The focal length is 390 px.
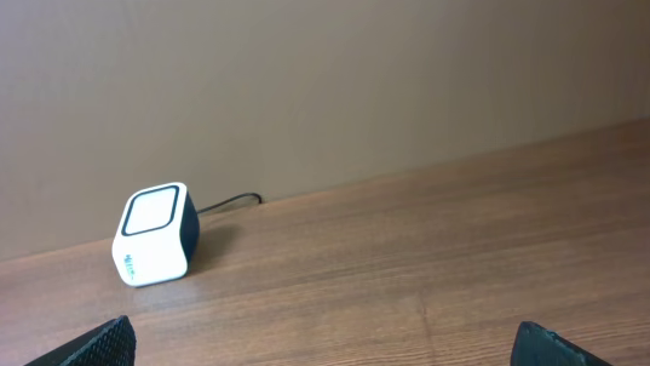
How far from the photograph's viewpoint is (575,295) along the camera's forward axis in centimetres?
32.7

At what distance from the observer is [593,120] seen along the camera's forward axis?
1.989 feet

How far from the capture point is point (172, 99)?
573mm

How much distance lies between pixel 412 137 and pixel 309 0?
24.6 centimetres

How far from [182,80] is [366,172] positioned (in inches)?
12.07

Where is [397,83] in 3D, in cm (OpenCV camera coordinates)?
(10.5, -14.4, 57.3)

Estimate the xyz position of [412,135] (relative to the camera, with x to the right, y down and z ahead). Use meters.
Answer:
(0.134, -0.073, 0.607)

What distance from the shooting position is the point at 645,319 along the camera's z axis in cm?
29.0

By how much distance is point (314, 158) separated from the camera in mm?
618

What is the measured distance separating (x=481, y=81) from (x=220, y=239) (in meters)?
0.442

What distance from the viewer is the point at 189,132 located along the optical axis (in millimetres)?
594

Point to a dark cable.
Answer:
(229, 200)

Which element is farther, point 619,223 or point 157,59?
point 157,59

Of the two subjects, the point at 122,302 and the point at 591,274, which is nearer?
the point at 591,274

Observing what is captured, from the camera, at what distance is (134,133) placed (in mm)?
592

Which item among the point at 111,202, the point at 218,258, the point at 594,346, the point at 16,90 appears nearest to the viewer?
the point at 594,346

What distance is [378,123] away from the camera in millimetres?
598

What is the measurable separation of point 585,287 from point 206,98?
510 millimetres
